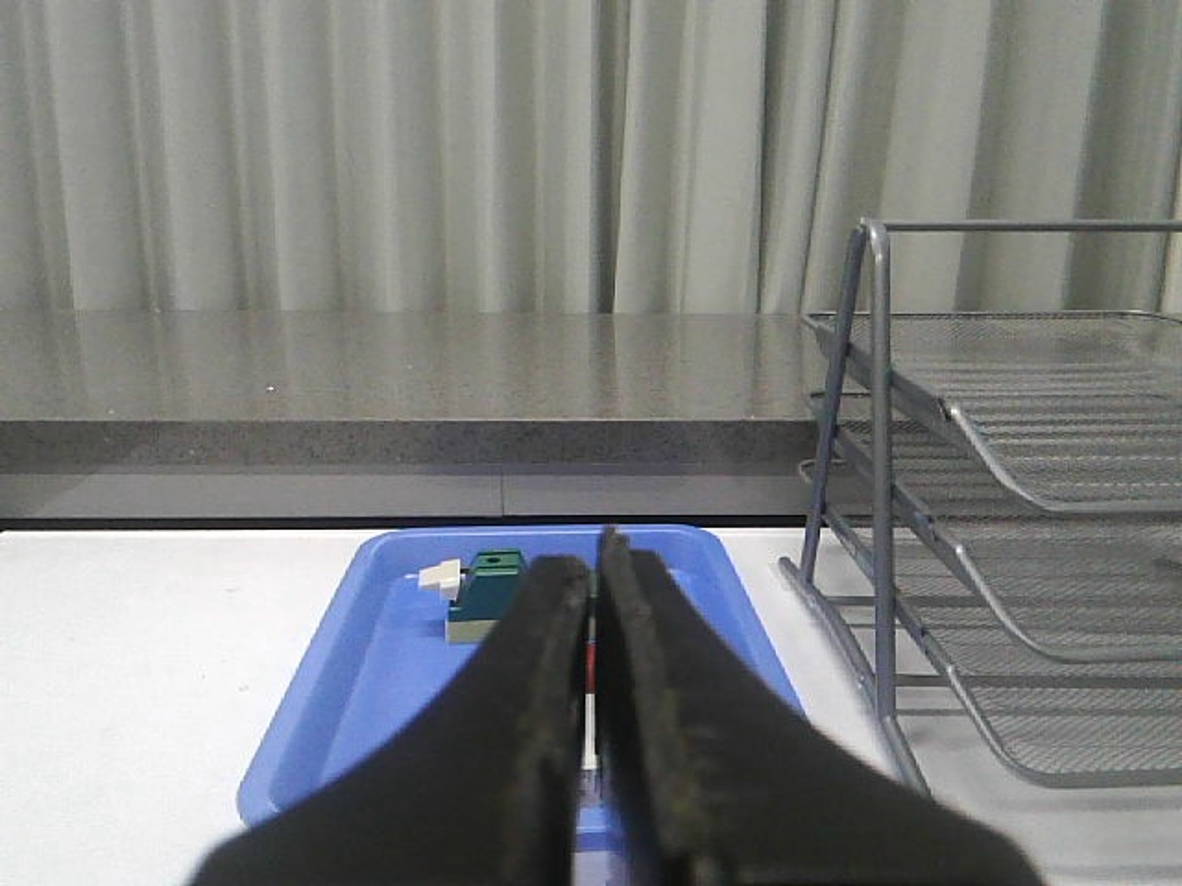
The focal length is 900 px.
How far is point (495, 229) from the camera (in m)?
1.222
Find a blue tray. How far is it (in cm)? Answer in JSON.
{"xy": [379, 659], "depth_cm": 54.9}
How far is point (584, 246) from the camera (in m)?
1.235
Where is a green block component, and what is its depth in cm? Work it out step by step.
Location: (494, 573)
Edge pixels: (459, 641), (509, 549)
Apparent size = sqrt((509 - 459)**2 + (641 - 549)**2) = 105 px
Actual size ~ 6.5 cm
Distance = focal length * actual size / apparent size = 900 * 6.5 / 105 = 55.7 cm
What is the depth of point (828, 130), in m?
1.218
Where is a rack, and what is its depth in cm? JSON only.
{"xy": [1061, 392], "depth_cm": 57.8}
